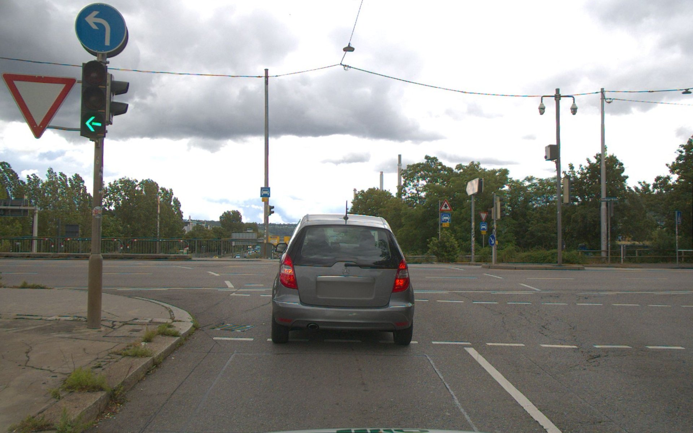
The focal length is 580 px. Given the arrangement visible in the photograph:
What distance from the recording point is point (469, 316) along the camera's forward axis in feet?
31.7

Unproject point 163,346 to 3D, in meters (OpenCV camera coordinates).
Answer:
(-2.10, 1.42, 6.48)

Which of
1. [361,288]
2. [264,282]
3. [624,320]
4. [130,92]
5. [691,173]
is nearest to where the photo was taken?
[361,288]

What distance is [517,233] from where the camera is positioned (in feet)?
152

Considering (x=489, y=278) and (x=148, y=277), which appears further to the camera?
(x=489, y=278)

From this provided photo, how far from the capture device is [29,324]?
7.27m

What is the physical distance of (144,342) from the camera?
6413mm

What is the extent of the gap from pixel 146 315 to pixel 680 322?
27.5ft

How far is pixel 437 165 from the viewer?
2650 inches

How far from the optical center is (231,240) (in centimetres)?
3368

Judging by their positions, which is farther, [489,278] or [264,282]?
[489,278]

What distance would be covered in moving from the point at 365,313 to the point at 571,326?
409 centimetres

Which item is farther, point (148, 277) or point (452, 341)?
point (148, 277)

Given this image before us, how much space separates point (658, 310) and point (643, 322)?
1.64 metres

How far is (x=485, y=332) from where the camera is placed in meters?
8.39

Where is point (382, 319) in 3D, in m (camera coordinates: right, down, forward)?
(0.34, 1.13, 6.46)

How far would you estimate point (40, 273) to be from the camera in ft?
52.6

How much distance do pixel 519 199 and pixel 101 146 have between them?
46.8 meters

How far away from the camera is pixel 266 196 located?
116 ft

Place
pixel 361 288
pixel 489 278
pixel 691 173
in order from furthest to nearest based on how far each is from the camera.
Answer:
pixel 691 173 → pixel 489 278 → pixel 361 288

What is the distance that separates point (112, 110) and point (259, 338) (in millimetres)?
3332

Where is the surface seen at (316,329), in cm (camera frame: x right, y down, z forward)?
(-39, 123, 643)

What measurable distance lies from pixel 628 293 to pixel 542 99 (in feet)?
33.2
